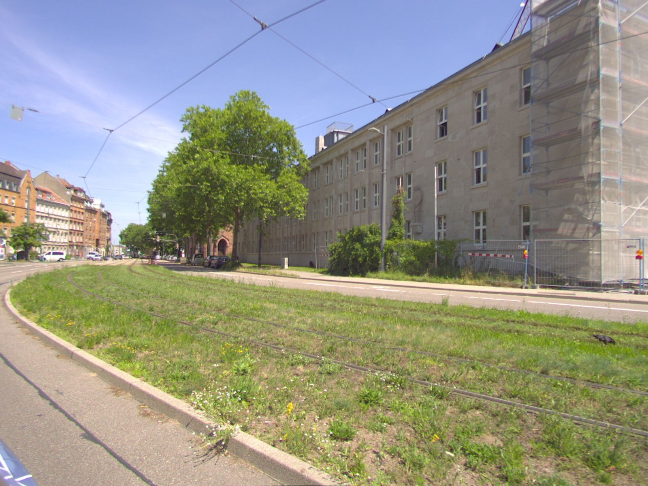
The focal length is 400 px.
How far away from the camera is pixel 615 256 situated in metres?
18.5

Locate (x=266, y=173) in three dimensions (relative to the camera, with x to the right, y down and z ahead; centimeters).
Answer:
(-601, -708, 4193)

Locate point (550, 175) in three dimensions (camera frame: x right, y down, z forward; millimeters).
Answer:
(10671, -3103, 19450)

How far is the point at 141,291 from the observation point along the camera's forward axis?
14625 millimetres

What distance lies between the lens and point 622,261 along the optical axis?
52.8 feet

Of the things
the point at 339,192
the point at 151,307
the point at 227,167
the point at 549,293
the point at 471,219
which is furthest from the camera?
the point at 339,192

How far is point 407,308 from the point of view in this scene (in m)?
11.2

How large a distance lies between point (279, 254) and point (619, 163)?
4369 centimetres

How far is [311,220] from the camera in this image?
4689 cm

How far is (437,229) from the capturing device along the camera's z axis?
27.1 m

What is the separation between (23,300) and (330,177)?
34366 mm

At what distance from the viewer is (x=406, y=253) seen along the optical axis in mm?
25153

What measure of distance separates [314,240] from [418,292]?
3053 centimetres

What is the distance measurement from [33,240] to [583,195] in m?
74.1

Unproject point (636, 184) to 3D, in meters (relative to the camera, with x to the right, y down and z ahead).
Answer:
(12.67, -2.33, 16.79)

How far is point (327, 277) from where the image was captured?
2683 centimetres

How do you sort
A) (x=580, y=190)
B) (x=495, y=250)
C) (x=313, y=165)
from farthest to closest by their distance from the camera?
1. (x=313, y=165)
2. (x=495, y=250)
3. (x=580, y=190)

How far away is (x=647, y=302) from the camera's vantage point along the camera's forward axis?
13.2 m

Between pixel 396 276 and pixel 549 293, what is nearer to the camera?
pixel 549 293

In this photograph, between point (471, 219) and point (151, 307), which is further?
point (471, 219)

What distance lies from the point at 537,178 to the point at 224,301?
14.8 metres

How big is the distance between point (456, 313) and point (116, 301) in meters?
9.38

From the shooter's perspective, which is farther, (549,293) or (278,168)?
(278,168)
